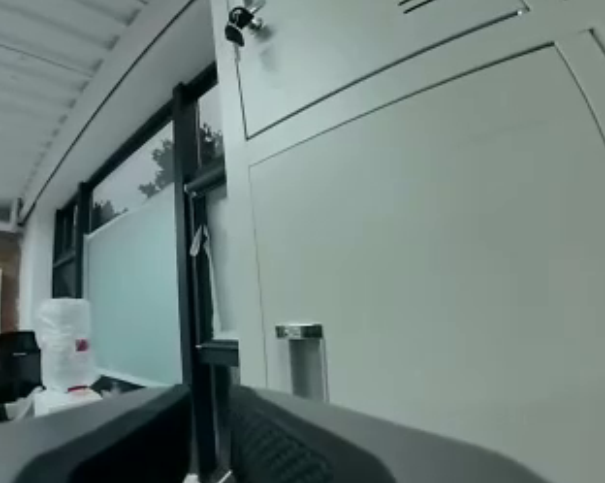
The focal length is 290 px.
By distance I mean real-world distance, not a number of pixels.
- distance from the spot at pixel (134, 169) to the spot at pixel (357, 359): 2226 mm
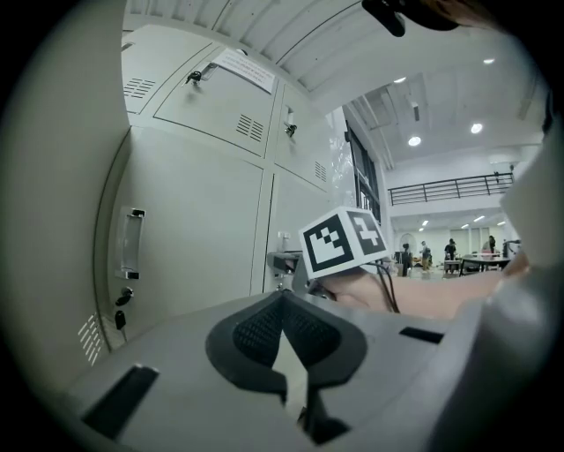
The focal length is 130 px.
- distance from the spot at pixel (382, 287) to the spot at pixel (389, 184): 6904 mm
